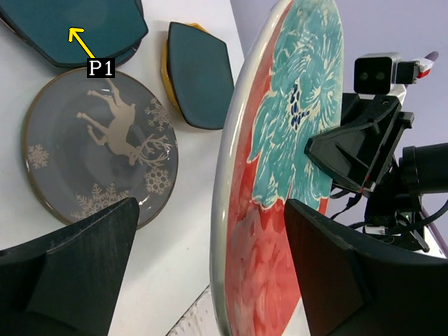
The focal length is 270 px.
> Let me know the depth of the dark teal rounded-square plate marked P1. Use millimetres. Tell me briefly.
Around 312 millimeters.
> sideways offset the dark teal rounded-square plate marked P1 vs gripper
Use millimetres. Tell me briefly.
Roughly 169 millimeters left.
